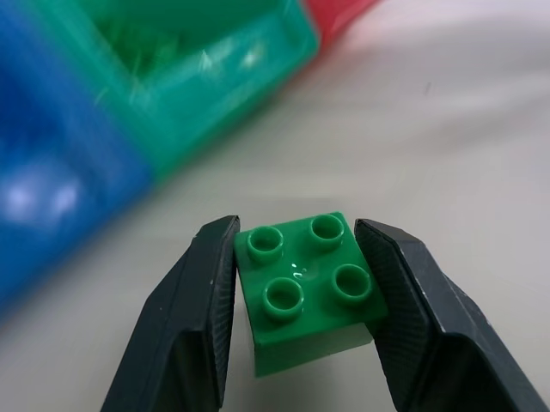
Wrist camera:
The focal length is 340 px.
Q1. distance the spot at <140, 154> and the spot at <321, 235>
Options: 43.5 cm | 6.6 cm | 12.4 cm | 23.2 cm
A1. 6.6 cm

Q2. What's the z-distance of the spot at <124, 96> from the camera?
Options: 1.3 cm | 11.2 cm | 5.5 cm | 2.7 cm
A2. 11.2 cm

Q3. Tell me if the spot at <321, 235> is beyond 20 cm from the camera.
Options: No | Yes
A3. No

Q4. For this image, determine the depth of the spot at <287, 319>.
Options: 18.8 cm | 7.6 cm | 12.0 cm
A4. 7.6 cm

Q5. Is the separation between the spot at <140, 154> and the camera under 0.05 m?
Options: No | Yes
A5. No

